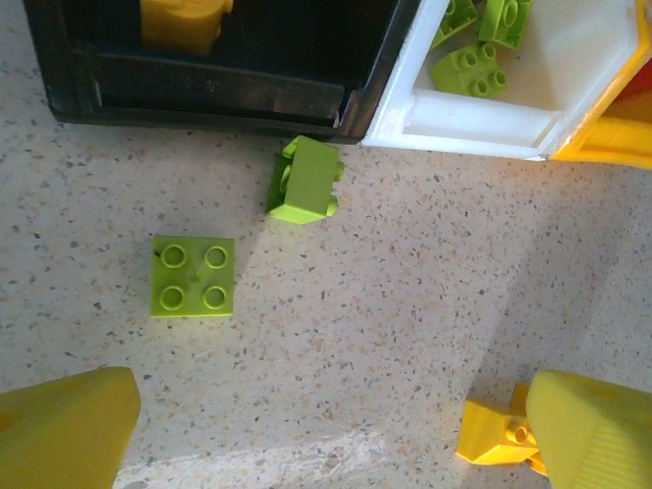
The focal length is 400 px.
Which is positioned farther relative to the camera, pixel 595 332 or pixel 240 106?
pixel 595 332

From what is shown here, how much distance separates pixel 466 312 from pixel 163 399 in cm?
16.8

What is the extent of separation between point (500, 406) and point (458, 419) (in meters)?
0.028

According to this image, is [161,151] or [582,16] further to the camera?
[582,16]

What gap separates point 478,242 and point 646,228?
17.5cm

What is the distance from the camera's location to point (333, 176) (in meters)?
0.170

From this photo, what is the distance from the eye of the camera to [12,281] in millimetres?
149

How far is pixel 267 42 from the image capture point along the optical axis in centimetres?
19.1

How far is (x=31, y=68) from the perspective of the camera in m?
0.155

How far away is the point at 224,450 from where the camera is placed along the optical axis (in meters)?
0.176

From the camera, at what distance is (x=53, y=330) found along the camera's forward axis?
15.3cm

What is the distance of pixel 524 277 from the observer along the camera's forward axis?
254 millimetres

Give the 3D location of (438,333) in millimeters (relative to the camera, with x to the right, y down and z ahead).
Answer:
(64, 51, 225)

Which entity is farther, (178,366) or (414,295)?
(414,295)

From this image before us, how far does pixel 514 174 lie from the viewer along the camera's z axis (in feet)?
0.841

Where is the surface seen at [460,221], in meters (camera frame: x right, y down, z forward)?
(0.080, -0.013, 0.236)

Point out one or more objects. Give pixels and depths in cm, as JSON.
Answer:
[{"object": "yellow lego", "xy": [489, 438], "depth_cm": 20.8}, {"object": "black container", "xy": [204, 92], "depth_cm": 14.3}]

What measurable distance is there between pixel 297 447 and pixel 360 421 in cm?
3.5
